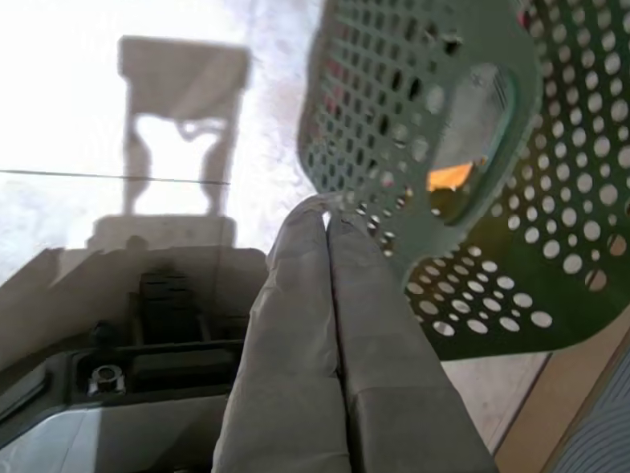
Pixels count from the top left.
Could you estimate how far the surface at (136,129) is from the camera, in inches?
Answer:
23.7
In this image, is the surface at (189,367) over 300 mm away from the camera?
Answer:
Yep
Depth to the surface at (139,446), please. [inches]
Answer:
18.3
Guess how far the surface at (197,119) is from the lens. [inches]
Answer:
24.7
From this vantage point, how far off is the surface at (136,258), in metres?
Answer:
0.668
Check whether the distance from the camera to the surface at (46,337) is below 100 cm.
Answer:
Yep
